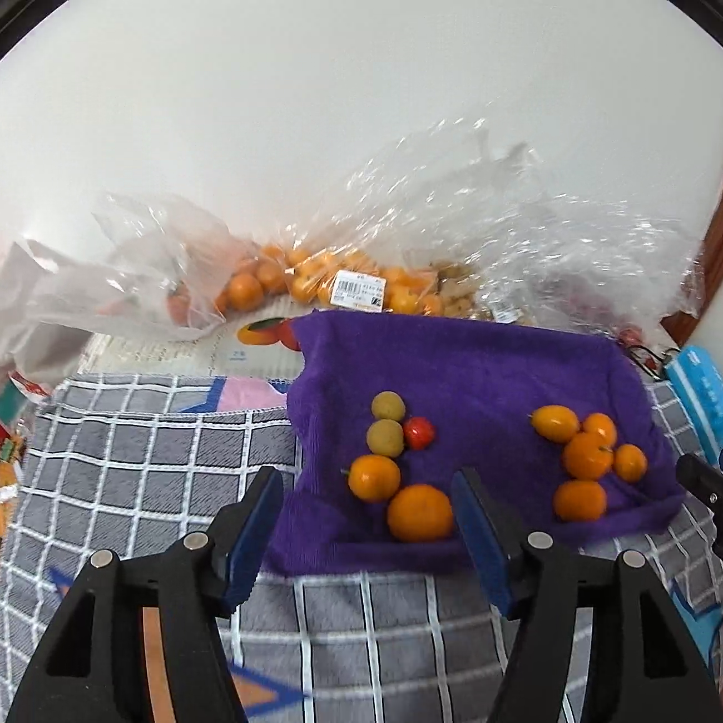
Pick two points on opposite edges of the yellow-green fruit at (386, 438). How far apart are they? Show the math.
Physical size ≈ 2.6 cm
Endpoints: (366, 438), (403, 438)
Apparent size = 403 − 366 = 37 px
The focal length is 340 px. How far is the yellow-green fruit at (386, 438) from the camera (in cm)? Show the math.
Distance from the camera = focal length × physical size ÷ apparent size = 340 × 2.6 ÷ 37 = 23.9 cm
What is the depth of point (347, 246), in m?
0.329
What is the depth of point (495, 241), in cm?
32.3
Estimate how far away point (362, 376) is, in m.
0.285
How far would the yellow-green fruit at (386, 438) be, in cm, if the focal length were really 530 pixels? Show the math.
Distance from the camera = focal length × physical size ÷ apparent size = 530 × 2.6 ÷ 37 = 37.2 cm
